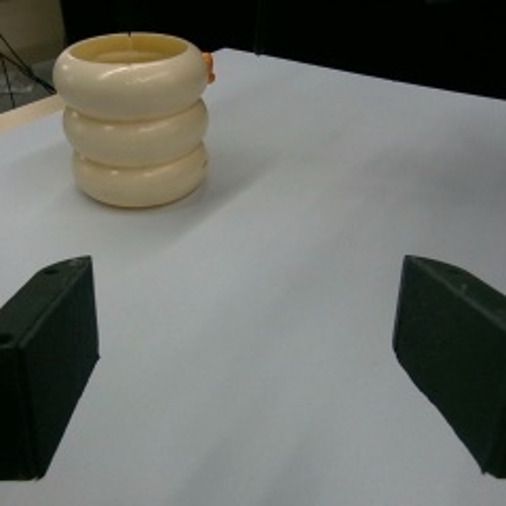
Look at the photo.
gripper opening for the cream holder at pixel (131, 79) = 3.8 inches
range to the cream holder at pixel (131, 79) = 10.7 inches
